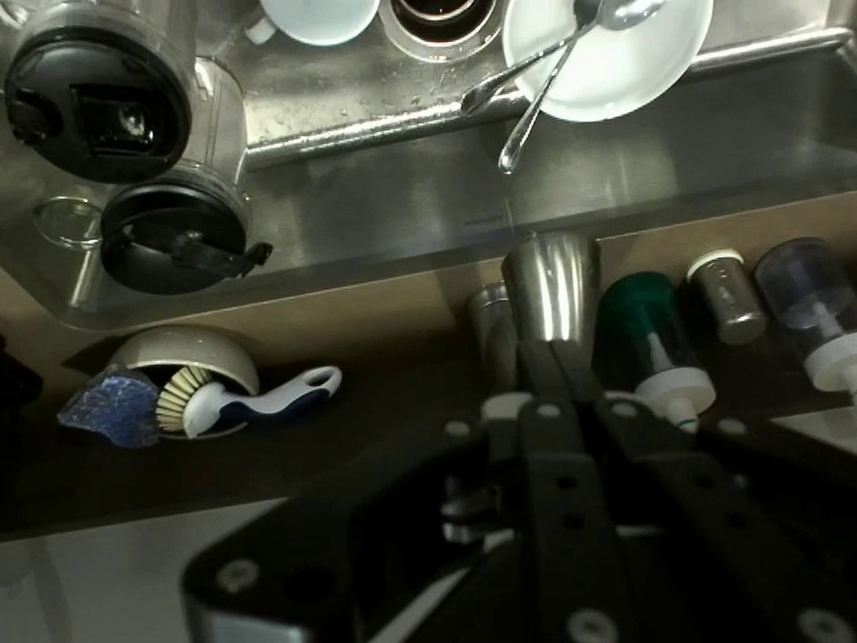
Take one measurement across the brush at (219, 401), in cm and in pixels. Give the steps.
Real size ≈ 13.6 cm
Endpoints: (157, 401), (322, 401)
Apparent size = 322 − 157 = 165 px
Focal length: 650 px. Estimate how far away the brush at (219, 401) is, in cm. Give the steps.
Depth = focal length × real size / apparent size = 650 × 13.6 / 165 = 53.6 cm
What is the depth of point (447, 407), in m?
0.612
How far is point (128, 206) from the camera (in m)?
0.437
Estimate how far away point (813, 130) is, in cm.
55.2
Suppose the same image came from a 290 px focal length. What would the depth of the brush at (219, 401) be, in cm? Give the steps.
Depth = focal length × real size / apparent size = 290 × 13.6 / 165 = 23.9 cm
